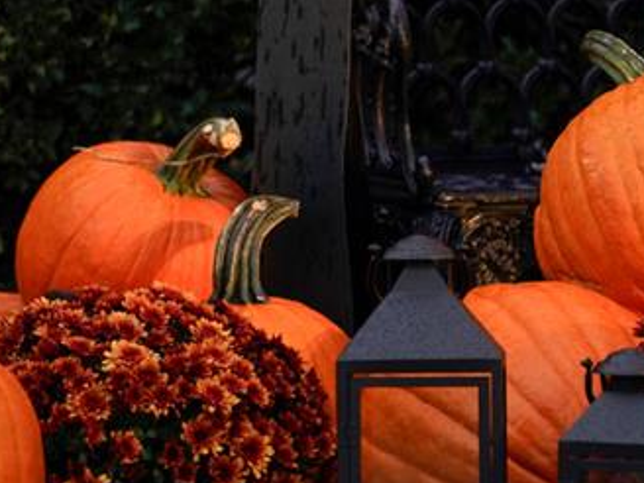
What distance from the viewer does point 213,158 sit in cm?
968

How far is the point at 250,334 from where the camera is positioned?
7878mm

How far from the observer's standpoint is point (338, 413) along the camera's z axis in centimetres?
741

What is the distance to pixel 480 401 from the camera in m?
7.38

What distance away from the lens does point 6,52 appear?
508 inches

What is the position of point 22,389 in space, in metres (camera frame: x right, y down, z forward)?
(-0.44, 0.22, 7.56)

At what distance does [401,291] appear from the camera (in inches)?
295

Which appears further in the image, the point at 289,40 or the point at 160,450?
the point at 289,40

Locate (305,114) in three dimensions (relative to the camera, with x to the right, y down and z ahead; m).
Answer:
(-0.03, -0.24, 9.81)

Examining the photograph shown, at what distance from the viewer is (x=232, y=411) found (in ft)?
24.9

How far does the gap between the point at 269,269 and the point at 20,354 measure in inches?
77.9

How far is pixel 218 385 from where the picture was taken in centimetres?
758

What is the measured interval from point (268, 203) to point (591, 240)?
0.54 m

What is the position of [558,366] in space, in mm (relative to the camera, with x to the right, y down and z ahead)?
(366, 193, 7907)

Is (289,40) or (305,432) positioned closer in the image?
(305,432)

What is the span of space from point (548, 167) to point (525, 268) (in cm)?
208

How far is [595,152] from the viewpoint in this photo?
8.40 meters

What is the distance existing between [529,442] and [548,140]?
627 centimetres

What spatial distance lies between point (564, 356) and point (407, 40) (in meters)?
3.10

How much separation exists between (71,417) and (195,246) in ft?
6.28

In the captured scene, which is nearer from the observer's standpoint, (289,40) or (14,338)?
(14,338)
